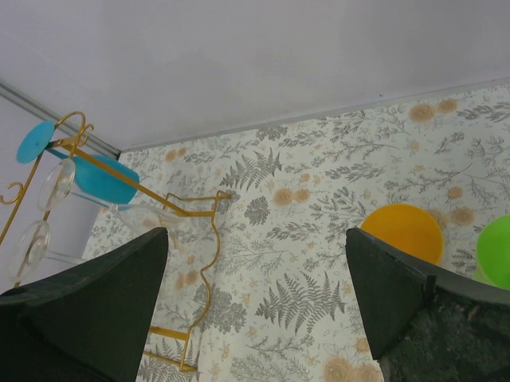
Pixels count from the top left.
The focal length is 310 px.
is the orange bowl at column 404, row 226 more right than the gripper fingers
Yes
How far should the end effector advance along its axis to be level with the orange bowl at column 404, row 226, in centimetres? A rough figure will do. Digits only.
11
